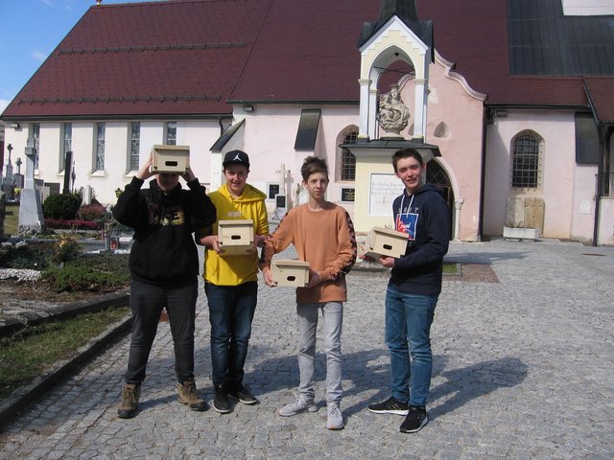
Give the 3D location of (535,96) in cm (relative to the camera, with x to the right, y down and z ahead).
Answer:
(897, -525, 2406)

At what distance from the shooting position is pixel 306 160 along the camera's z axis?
4660mm

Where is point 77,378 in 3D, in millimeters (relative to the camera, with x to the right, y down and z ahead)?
(-2043, 1318, 5457)

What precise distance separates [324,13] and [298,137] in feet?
26.1

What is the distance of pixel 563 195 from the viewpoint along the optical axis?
78.6 feet

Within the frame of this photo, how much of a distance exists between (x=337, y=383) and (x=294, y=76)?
23.5m

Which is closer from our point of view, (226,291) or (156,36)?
(226,291)

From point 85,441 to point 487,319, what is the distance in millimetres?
5752

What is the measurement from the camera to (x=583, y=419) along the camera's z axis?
15.5ft

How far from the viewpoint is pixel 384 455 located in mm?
4027

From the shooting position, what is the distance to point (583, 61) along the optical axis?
25.3 meters

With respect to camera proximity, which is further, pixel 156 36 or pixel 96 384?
pixel 156 36

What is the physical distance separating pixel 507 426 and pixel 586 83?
2284cm

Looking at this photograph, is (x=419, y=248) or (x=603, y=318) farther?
(x=603, y=318)

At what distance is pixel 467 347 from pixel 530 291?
442 centimetres

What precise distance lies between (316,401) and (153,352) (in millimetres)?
2113

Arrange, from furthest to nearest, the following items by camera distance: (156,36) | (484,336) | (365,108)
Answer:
(156,36), (365,108), (484,336)

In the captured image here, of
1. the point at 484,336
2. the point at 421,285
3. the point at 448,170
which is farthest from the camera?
the point at 448,170

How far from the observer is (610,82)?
24.0 m

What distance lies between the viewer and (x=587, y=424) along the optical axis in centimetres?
462

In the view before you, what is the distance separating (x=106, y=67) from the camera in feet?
107

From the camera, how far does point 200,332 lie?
729cm

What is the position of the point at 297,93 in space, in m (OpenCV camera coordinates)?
(-0.39, -5.78, 25.94)
